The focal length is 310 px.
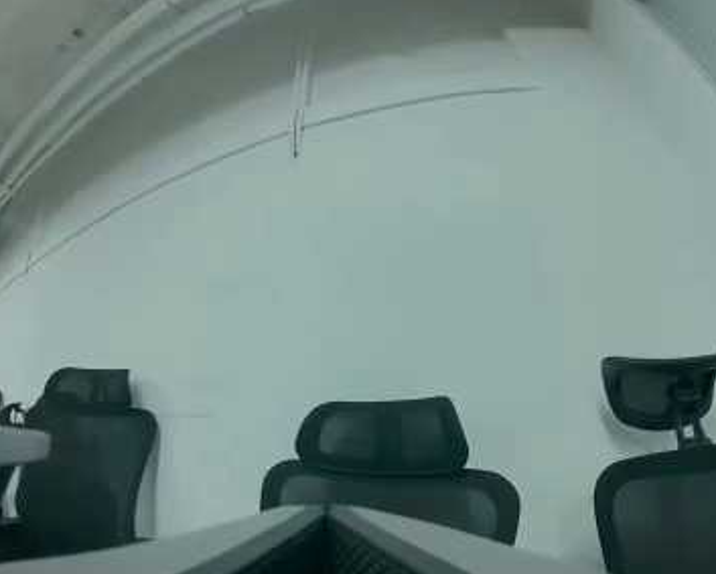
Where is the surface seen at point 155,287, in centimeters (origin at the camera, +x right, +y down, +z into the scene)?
(-78.7, -3.1, 107.2)

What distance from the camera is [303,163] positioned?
1097mm

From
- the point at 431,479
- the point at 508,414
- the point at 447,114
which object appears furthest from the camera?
the point at 447,114

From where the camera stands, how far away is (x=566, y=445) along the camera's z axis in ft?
1.857

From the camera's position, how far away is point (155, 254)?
45.04 inches

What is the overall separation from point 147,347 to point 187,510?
60.3 cm

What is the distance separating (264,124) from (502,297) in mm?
1159

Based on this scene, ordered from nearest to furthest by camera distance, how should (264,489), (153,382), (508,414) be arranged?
1. (264,489)
2. (508,414)
3. (153,382)

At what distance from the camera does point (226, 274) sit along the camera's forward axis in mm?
990

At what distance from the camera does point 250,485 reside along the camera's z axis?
2.269 ft

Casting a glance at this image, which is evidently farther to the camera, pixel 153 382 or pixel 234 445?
pixel 153 382

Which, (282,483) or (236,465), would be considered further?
(236,465)

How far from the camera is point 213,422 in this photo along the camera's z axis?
79.3 centimetres

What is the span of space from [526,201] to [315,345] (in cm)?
70.9

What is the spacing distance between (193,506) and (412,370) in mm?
785

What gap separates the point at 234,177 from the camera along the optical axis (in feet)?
3.855

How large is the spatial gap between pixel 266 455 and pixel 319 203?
78.1 centimetres

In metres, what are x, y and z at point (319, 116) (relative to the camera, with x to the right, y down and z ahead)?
(-0.141, -0.677, 1.186)

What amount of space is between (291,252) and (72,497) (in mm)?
1079

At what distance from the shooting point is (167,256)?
43.83 inches

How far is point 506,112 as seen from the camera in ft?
3.188

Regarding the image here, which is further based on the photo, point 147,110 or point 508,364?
point 147,110

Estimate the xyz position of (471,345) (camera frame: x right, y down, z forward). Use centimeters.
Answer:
(27.6, 13.4, 71.3)
